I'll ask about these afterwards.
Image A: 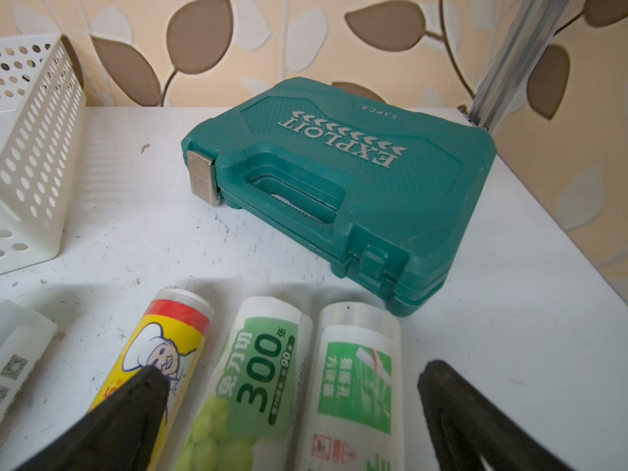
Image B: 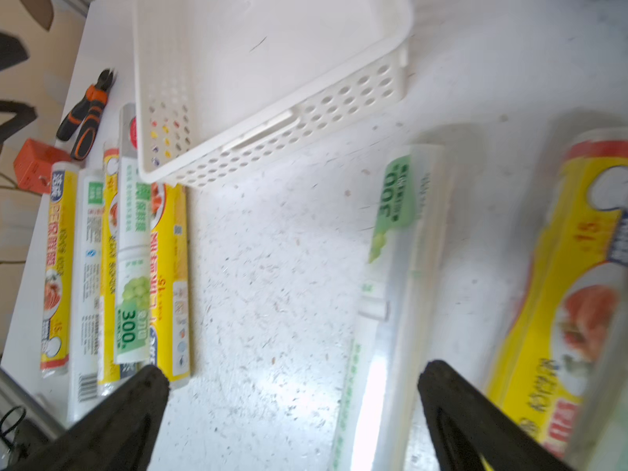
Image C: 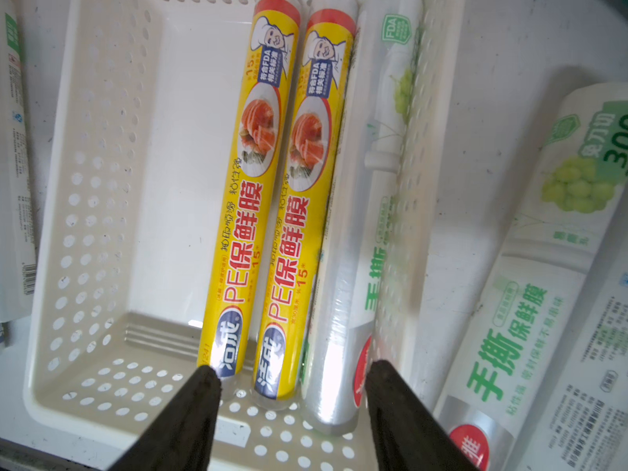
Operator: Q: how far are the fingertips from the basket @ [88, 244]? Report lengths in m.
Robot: 0.204
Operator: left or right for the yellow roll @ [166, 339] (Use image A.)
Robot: left
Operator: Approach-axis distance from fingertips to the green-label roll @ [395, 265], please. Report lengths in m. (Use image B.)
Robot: 0.090
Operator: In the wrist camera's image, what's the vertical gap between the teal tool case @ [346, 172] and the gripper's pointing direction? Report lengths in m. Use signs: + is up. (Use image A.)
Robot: 0.034
